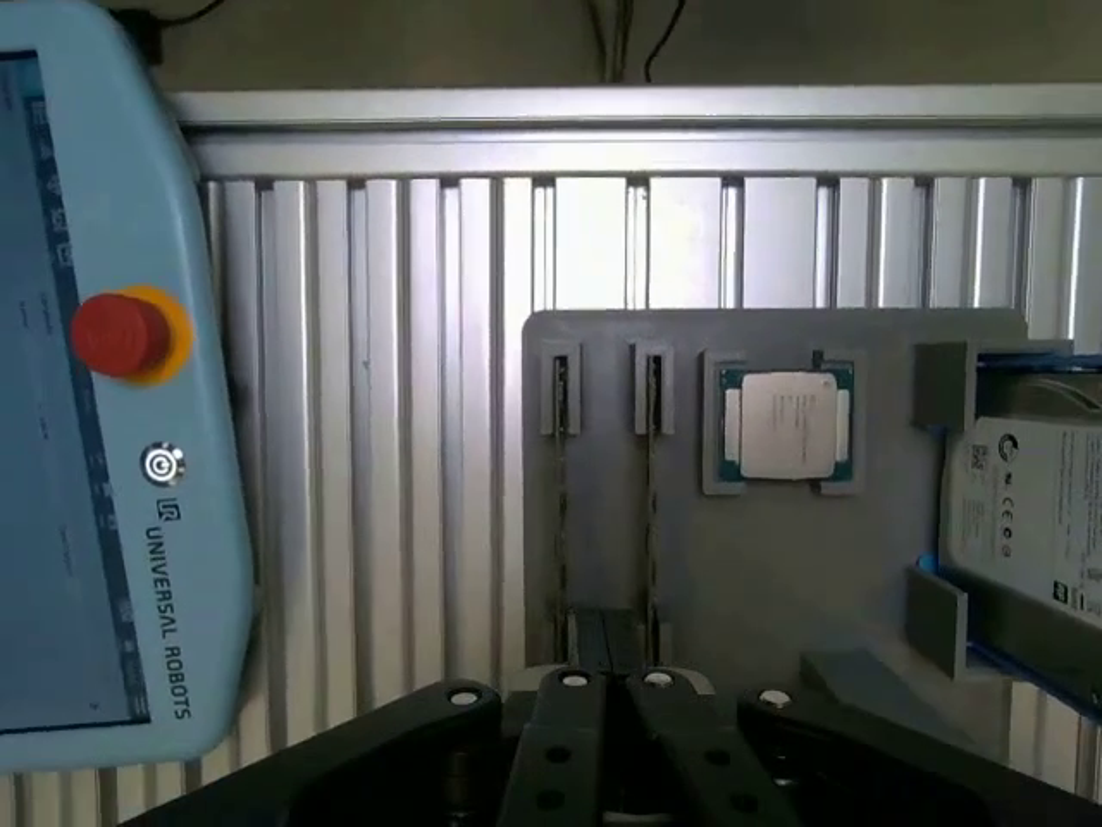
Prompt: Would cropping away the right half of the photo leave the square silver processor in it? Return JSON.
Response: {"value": "no"}

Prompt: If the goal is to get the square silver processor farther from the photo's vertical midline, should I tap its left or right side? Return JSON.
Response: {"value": "left"}

